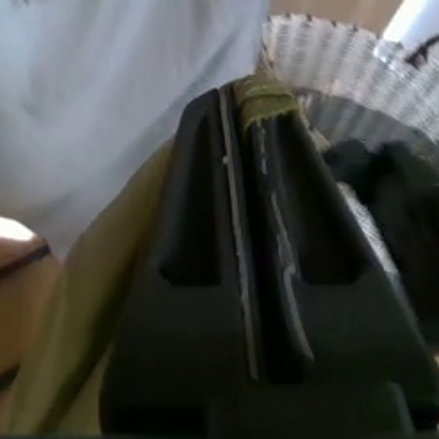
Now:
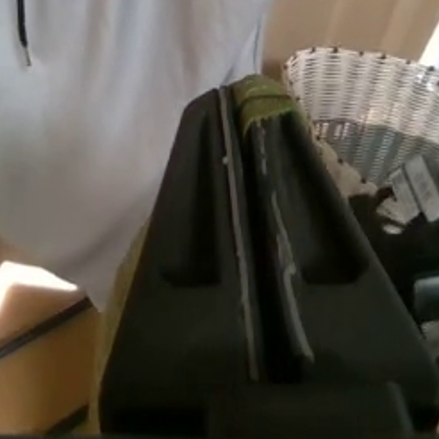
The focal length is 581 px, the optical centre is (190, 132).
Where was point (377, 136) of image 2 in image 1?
[339, 107]
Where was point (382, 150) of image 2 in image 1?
[343, 122]
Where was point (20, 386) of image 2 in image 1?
out of view
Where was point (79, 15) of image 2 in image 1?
out of view
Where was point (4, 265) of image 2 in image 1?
out of view
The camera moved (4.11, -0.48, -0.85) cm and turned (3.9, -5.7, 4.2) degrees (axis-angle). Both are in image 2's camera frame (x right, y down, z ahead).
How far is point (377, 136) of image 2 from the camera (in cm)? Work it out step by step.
In image 1: (339, 107)
Lens distortion: small
Without the rotation = (339, 107) rotated by (-3.9, 5.7, -4.2) degrees = (401, 133)
Disparity in x = 401 - 377 = 24 px
Pixels from centre = 401 - 190 = 211 px
Depth = (focal length * move right - pixels from centre * move ahead) / disparity = (581 * 4.11 - 211 * (-0.85)) / 24 = (2387.91 - (-179.35)) / 24 = 2567.26 / 24 = 107.0 cm
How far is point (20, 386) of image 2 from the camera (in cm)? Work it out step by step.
In image 1: out of view, so can't triangulate
Estimated depth: about 94.8 cm
